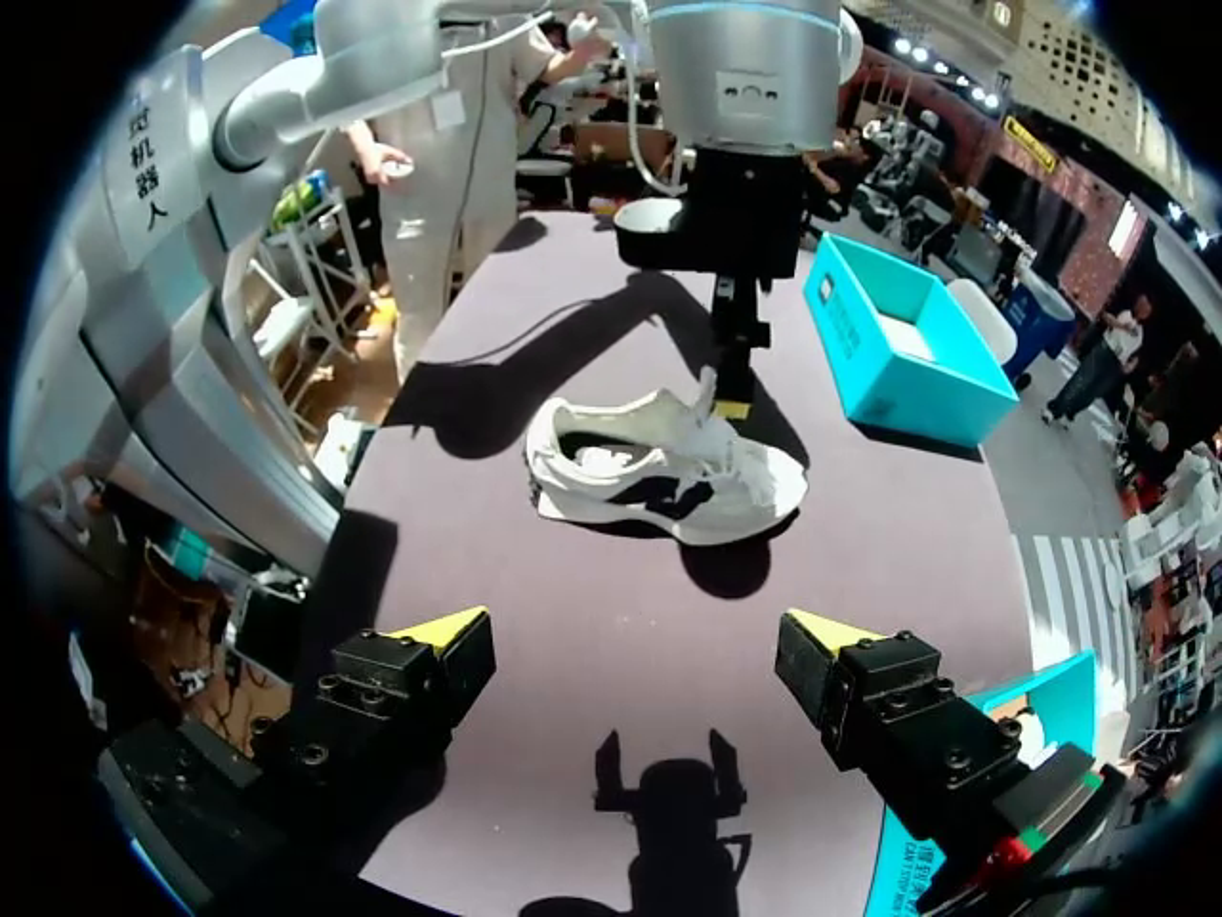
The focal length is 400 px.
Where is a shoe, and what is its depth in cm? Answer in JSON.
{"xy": [659, 463], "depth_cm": 34.3}
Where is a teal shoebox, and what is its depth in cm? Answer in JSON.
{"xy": [913, 367], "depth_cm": 42.7}
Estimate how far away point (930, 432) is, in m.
0.524
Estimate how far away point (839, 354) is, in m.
0.567
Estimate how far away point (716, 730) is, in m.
0.310
